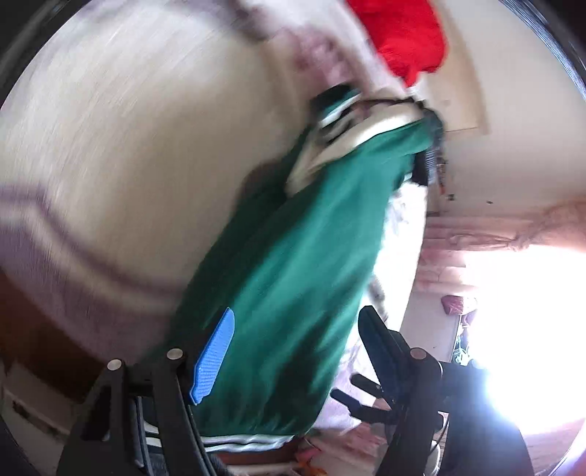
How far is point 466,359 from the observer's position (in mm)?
1056

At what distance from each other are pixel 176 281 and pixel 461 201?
2.199 meters

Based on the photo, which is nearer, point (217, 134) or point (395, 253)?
point (217, 134)

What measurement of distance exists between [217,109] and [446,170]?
1.907m

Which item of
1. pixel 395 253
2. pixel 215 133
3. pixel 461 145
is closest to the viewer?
pixel 215 133

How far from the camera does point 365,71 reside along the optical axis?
51.2 centimetres

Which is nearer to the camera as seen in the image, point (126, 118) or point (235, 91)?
point (126, 118)

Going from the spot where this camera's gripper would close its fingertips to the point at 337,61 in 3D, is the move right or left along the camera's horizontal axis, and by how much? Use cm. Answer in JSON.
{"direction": "right", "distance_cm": 9.9}

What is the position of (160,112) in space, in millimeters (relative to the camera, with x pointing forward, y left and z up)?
(161, 132, 134)

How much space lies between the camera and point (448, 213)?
1.607 m

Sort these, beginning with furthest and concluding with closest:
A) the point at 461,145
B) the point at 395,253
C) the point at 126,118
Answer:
1. the point at 461,145
2. the point at 395,253
3. the point at 126,118

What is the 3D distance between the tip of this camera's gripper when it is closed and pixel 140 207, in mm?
157

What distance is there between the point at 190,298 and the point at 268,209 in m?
0.127

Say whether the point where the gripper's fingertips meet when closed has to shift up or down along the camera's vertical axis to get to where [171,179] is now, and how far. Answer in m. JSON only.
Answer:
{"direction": "up", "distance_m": 0.100}

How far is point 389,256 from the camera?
554 millimetres

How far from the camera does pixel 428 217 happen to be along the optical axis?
1.603 metres

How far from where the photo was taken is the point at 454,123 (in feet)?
3.669

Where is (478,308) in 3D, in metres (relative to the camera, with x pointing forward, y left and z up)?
(1.170, -1.306, -0.420)

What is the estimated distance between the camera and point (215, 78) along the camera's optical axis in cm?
19.3

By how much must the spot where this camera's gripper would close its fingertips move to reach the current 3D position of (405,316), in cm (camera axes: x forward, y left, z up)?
(124.1, -76.2, -43.1)

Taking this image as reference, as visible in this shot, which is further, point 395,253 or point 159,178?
point 395,253

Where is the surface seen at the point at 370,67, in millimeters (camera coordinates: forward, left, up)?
(549, -255, 623)

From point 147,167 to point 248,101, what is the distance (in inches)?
5.78

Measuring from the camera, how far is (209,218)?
0.699 ft

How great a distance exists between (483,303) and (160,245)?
1803 mm

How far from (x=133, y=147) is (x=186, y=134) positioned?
56 millimetres

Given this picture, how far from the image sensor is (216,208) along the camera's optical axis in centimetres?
21.8
